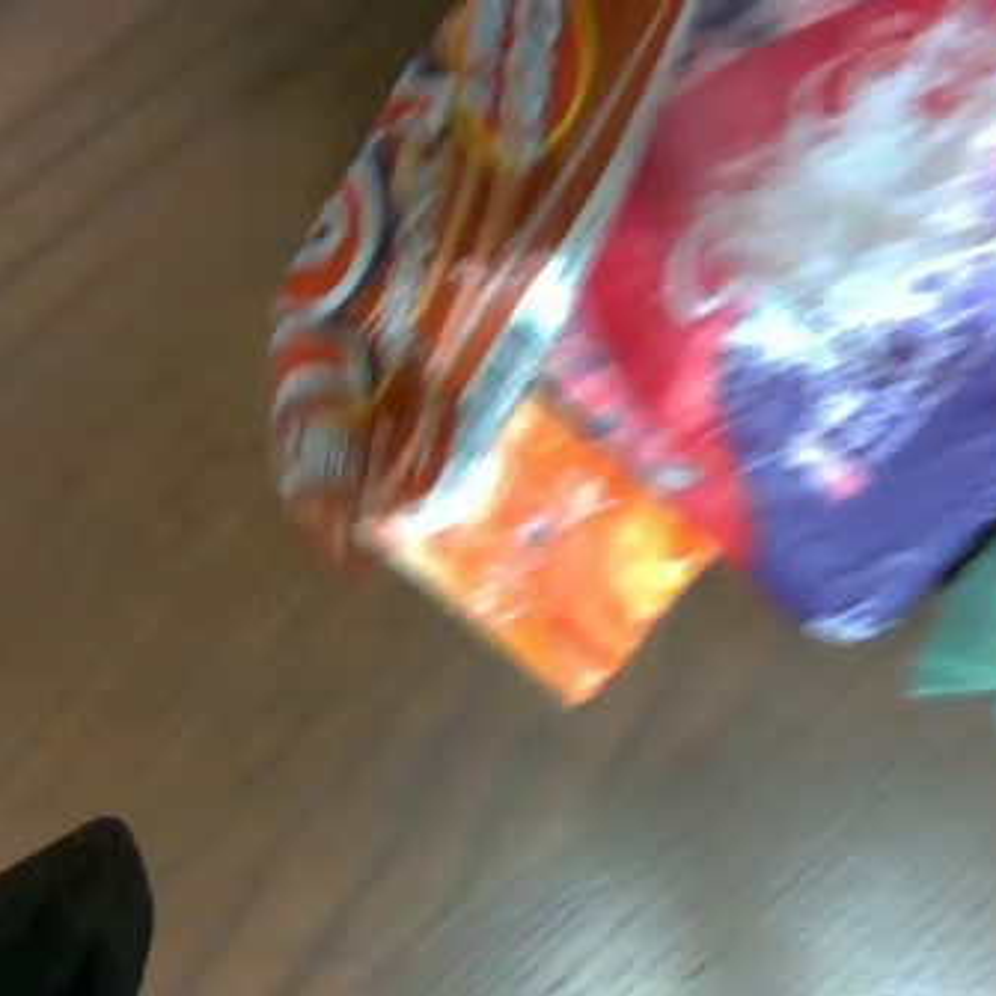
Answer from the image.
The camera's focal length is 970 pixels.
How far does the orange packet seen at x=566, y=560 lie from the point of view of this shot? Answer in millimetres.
221mm
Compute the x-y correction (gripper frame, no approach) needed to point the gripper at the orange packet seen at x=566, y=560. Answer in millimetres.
left by 9mm, down by 27mm
